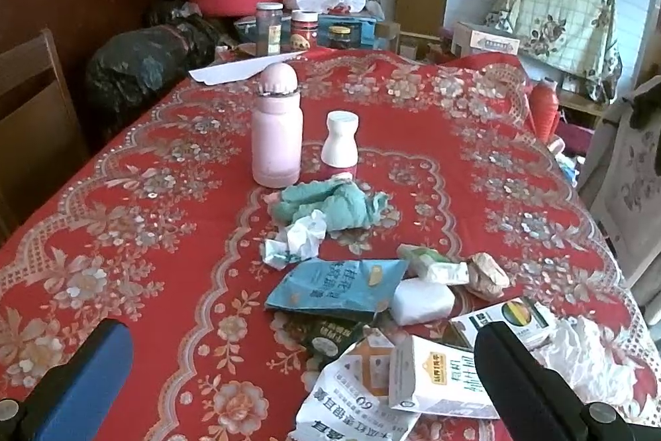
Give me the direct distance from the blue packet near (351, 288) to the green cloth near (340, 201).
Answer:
about 13.3 cm
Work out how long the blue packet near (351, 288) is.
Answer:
about 11.4 cm
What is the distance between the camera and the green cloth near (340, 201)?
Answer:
about 47.2 cm
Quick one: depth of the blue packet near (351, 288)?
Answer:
about 36.8 cm
